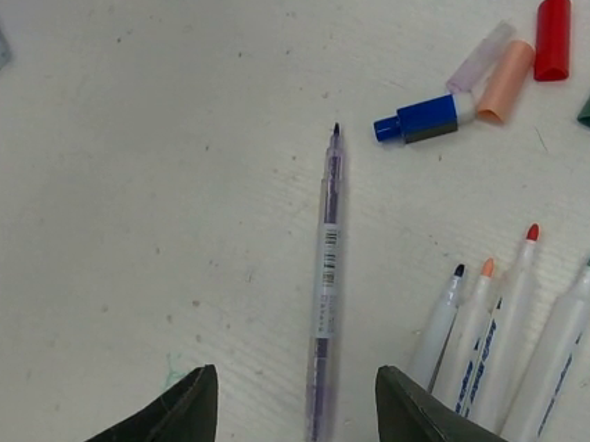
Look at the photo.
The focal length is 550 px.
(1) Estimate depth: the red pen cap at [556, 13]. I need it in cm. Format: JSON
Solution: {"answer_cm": 21.0}
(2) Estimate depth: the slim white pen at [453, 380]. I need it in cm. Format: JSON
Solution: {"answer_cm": 21.4}
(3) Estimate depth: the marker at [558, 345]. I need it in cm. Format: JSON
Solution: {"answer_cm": 20.4}
